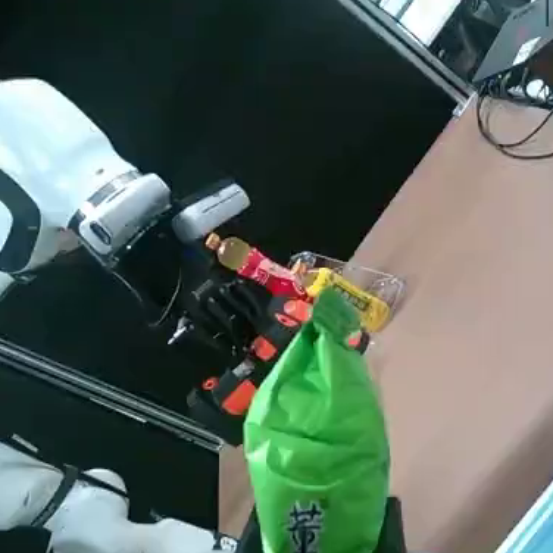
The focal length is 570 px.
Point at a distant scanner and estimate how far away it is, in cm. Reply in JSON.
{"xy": [240, 384], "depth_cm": 40.9}
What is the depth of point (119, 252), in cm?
43.7
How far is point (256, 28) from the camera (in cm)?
122.8
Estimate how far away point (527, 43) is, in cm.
109.6
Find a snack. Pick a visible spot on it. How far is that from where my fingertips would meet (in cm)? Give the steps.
Where the fingertips would meet: pixel (331, 522), depth: about 15.6 cm
Snack: pixel (315, 453), depth: about 12.0 cm
Forward = object depth - fingertip depth = 12.0 - 15.6 = -3.6 cm
Right of the fingertips: about -0.1 cm
Down from the fingertips: about -2.7 cm
Total distance = sqrt(forward^2 + right^2 + down^2) = sqrt((-3.6)^2 + (-0.1)^2 + (-2.7)^2) = 4.5 cm
